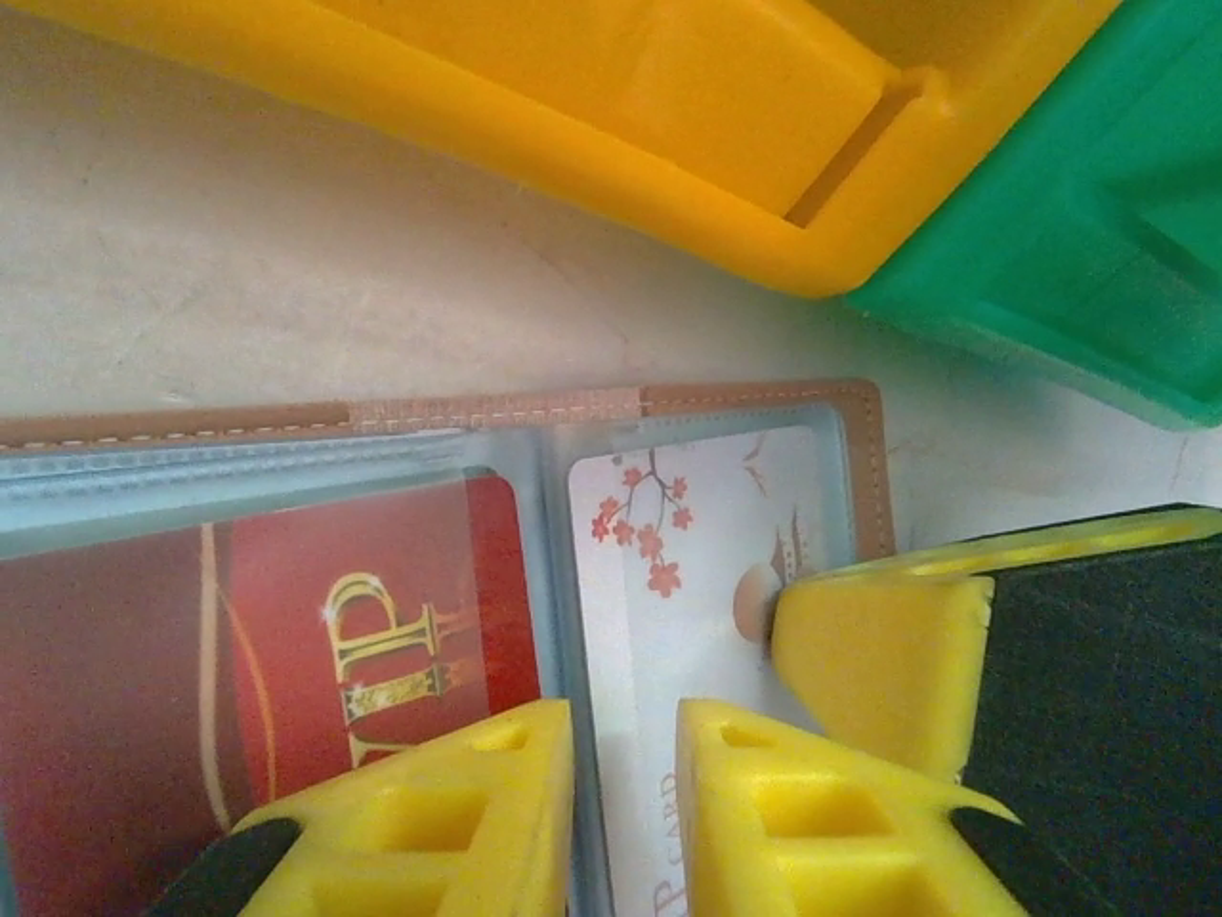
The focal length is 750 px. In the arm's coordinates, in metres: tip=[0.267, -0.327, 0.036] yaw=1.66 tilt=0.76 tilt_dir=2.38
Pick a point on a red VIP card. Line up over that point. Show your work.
Red VIP card: pixel (365, 652)
Spot straight below the gripper: (584, 717)
Offset right in the image ≈ -0.029 m
Offset up in the image ≈ 0.014 m
Image right, in the arm's axes = (cos(yaw), sin(yaw)) = (cos(1.66), sin(1.66)) = (-0.089, 0.996)
Image up, in the arm's axes = (-sin(yaw), cos(yaw)) = (-0.996, -0.089)
Move = offset right · image right + offset up · image up = -0.029 · (-0.089, 0.996) + 0.014 · (-0.996, -0.089) = (-0.011, -0.030) m
Goal = tip + move = (0.267, -0.327) + (-0.011, -0.030) = (0.256, -0.357) m
Length of the move = √((-0.011)² + (-0.030)²) = 0.032 m
Lined up before the move (within 0.02 m)? 0.032 ≥ 0.02, so no
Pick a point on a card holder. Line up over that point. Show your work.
Card holder: pixel (231, 423)
Spot straight below the gripper: (584, 717)
Offset right in the image ≈ -0.042 m
Offset up in the image ≈ 0.040 m
Image right, in the arm's axes = (cos(yaw), sin(yaw)) = (cos(1.66), sin(1.66)) = (-0.089, 0.996)
Image up, in the arm's axes = (-sin(yaw), cos(yaw)) = (-0.996, -0.089)
Move = offset right · image right + offset up · image up = -0.042 · (-0.089, 0.996) + 0.040 · (-0.996, -0.089) = (-0.036, -0.045) m
Goal = tip + move = (0.267, -0.327) + (-0.036, -0.045) = (0.231, -0.372) m
Length of the move = √((-0.036)² + (-0.045)²) = 0.058 m
Lined up before the move (within 0.02 m)? 0.058 ≥ 0.02, so no
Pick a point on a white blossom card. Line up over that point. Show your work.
White blossom card: pixel (669, 575)
Spot straight below the gripper: (584, 717)
Offset right in the image ≈ 0.016 m
Offset up in the image ≈ 0.018 m
Image right, in the arm's axes = (cos(yaw), sin(yaw)) = (cos(1.66), sin(1.66)) = (-0.089, 0.996)
Image up, in the arm's axes = (-sin(yaw), cos(yaw)) = (-0.996, -0.089)
Move = offset right · image right + offset up · image up = 0.016 · (-0.089, 0.996) + 0.018 · (-0.996, -0.089) = (-0.019, 0.014) m
Goal = tip + move = (0.267, -0.327) + (-0.019, 0.014) = (0.248, -0.313) m
Length of the move = √((-0.019)² + 0.014²) = 0.024 m
Lined up before the move (within 0.02 m)? 0.024 ≥ 0.02, so no
